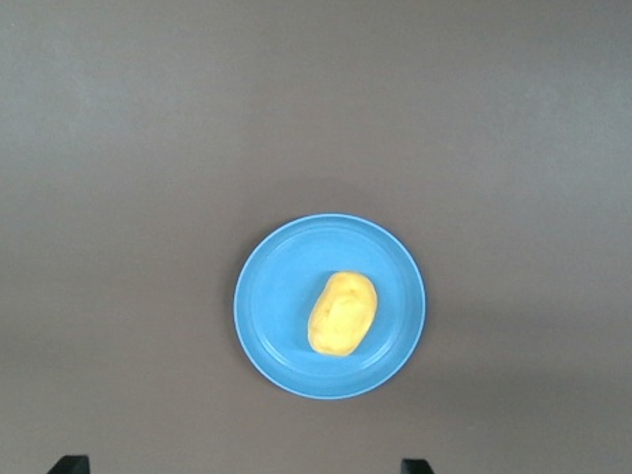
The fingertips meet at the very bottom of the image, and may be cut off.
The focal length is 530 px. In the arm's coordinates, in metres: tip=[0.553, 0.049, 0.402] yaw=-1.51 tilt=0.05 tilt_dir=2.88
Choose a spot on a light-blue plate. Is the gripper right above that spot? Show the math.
Light-blue plate: pixel (286, 273)
Going straight down, the gripper lands at: (277, 273)
Offset right in the picture: about 0.009 m
Offset up in the picture: about -0.001 m
Picture right, in the arm's axes = (cos(yaw), sin(yaw)) = (cos(-1.51), sin(-1.51)) = (0.061, -0.998)
Picture up, in the arm's axes = (-sin(yaw), cos(yaw)) = (0.998, 0.061)
Move = offset right * picture right + offset up * picture up = 0.009 * (0.061, -0.998) + (-0.001) * (0.998, 0.061) = (0.000, -0.009) m
New position = tip + move = (0.553, 0.049) + (0.000, -0.009) = (0.553, 0.040) m
Length of the move = sqrt(0.000^2 + (-0.009)^2) = 0.009 m
Lined up (within 0.02 m)? 0.009 < 0.02, so yes
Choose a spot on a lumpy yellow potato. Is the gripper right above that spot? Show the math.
Lumpy yellow potato: pixel (341, 320)
Going straight down, the gripper lands at: (277, 273)
Offset right in the picture: about 0.063 m
Offset up in the picture: about -0.041 m
Picture right, in the arm's axes = (cos(yaw), sin(yaw)) = (cos(-1.51), sin(-1.51)) = (0.061, -0.998)
Picture up, in the arm's axes = (-sin(yaw), cos(yaw)) = (0.998, 0.061)
Move = offset right * picture right + offset up * picture up = 0.063 * (0.061, -0.998) + (-0.041) * (0.998, 0.061) = (-0.037, -0.065) m
New position = tip + move = (0.553, 0.049) + (-0.037, -0.065) = (0.516, -0.016) m
Length of the move = sqrt((-0.037)^2 + (-0.065)^2) = 0.075 m
Lined up (within 0.02 m)? 0.075 >= 0.02, so no
